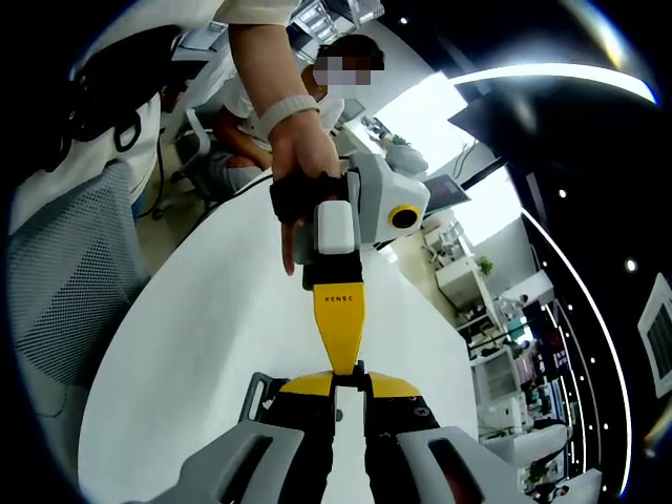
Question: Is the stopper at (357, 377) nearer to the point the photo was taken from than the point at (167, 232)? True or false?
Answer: True.

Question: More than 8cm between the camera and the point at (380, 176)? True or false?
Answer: True.

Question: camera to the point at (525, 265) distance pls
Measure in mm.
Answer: Close to 4392mm.

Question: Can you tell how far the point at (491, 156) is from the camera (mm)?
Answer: About 3426mm.

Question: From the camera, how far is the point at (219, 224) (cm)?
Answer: 32.9cm from the camera.

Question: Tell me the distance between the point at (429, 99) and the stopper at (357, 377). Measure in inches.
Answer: It comes to 176.2in.

